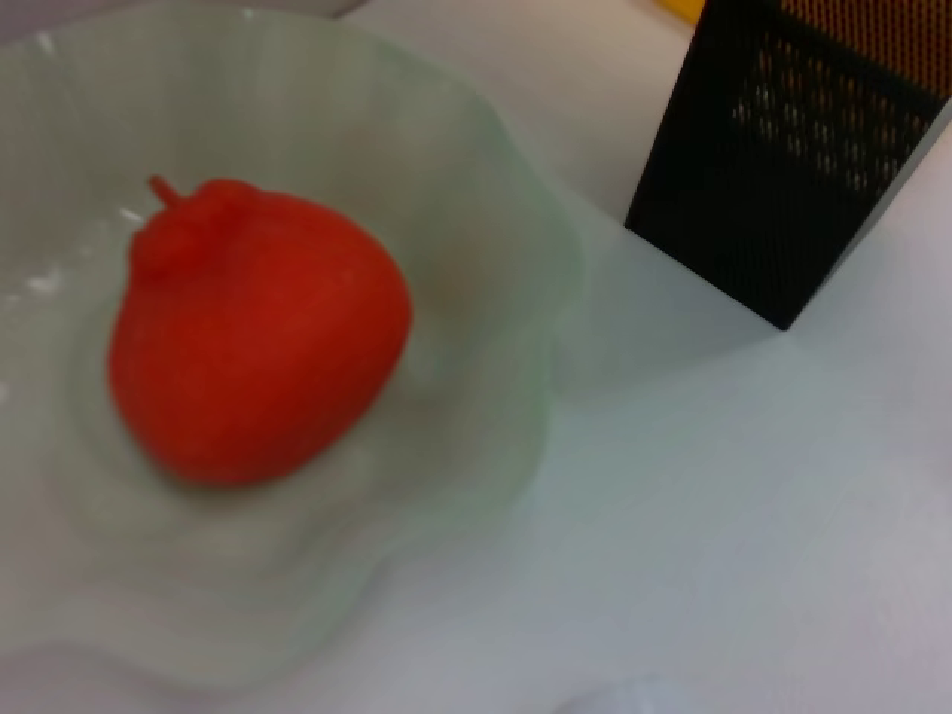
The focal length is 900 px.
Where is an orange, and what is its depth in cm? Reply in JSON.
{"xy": [255, 350], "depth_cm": 23.6}
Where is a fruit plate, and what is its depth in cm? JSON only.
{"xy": [521, 284], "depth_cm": 28.4}
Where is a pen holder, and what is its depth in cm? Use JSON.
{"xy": [803, 149], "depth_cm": 27.4}
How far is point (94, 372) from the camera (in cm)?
29.5
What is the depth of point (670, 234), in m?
0.337
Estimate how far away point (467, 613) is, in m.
0.268
